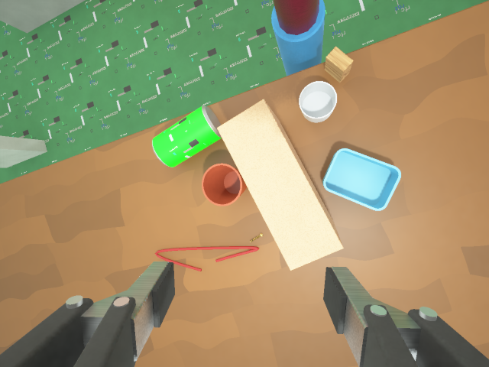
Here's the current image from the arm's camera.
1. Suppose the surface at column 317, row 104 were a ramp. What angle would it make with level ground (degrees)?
0 degrees
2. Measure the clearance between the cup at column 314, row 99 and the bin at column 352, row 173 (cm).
5.7 cm
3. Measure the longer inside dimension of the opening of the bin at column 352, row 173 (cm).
9.5 cm
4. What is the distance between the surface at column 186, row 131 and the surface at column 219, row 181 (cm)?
10.9 cm
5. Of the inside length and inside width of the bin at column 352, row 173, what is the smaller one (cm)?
6.7 cm
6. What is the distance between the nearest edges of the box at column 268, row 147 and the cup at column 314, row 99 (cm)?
4.0 cm
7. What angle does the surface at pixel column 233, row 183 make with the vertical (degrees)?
90 degrees
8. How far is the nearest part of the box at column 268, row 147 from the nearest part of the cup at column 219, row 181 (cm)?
2.1 cm
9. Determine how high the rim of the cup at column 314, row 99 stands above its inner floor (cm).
4.4 cm
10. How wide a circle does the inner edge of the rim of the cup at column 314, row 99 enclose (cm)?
5.5 cm
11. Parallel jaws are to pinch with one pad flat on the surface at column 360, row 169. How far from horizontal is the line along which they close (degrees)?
90 degrees
